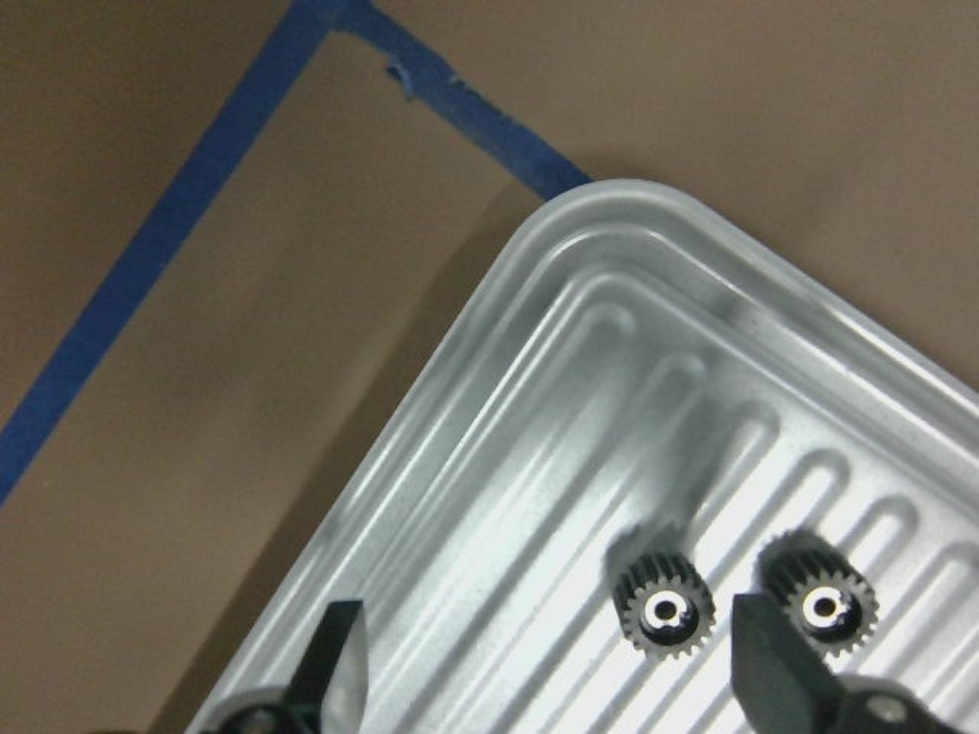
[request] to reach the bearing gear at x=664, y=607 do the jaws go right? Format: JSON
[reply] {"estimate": true}
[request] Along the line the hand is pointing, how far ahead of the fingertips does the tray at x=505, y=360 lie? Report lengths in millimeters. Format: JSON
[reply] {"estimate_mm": 8}
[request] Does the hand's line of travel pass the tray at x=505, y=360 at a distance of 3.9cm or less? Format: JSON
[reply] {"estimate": false}
